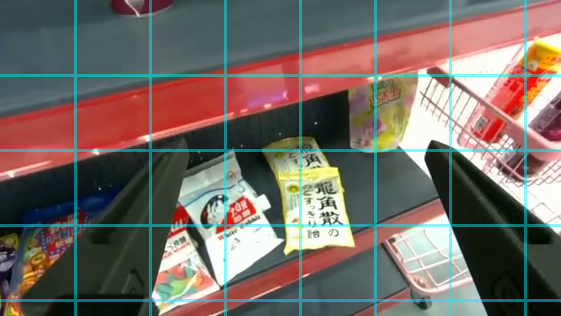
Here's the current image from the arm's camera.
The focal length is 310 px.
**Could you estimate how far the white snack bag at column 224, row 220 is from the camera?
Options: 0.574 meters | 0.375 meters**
0.574 meters

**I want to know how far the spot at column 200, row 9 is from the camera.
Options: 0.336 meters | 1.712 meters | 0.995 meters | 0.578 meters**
0.336 meters

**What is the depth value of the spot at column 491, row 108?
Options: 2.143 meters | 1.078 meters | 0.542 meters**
0.542 meters

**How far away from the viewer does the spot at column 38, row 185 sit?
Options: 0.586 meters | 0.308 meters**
0.586 meters

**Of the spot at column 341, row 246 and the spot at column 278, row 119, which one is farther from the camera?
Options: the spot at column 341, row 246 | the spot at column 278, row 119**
the spot at column 278, row 119

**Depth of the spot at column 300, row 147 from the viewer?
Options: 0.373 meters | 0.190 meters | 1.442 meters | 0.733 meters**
0.733 meters

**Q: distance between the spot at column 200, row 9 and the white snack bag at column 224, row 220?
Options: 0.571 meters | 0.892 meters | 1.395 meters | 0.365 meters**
0.365 meters

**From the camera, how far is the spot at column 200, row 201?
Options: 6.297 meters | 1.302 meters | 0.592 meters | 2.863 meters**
0.592 meters

